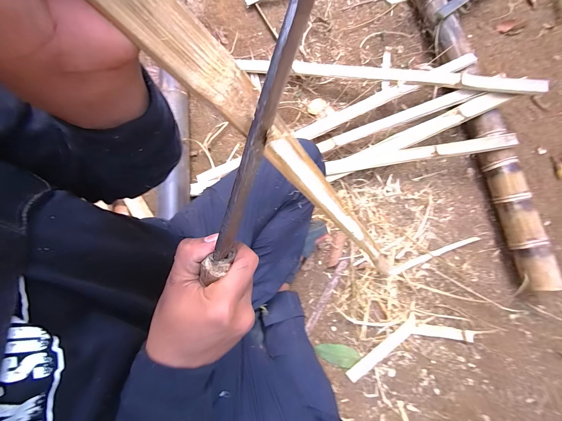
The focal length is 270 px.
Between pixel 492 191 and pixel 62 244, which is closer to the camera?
pixel 62 244

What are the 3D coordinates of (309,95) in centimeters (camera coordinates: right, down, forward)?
(9.5, -38.8, 89.2)

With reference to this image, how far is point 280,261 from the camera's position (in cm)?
58.2

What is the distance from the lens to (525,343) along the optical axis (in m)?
0.688

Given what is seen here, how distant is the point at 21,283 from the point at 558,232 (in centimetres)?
113.1

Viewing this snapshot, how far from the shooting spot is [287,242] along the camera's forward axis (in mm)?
558

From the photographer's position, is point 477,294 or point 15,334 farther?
point 477,294

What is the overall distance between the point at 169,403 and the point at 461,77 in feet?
3.196

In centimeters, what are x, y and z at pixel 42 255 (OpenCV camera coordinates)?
(-16.4, 3.1, 18.2)

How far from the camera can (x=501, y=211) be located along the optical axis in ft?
2.391

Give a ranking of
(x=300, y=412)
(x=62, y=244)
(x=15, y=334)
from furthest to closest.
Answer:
1. (x=300, y=412)
2. (x=62, y=244)
3. (x=15, y=334)

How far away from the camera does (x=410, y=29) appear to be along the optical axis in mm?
957

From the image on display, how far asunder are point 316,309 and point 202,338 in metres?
0.555

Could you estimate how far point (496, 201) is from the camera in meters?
0.740

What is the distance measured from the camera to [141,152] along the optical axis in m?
0.190

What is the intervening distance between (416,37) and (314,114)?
1.585ft

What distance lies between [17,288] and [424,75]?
0.966m

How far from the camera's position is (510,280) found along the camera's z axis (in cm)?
73.4

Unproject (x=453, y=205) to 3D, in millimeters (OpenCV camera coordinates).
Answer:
(511, -14, 786)

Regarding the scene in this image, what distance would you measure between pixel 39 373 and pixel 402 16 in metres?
1.300

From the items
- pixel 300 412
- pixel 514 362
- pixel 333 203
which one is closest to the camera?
pixel 333 203

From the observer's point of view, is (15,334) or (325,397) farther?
(325,397)

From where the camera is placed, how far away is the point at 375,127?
2.565 feet
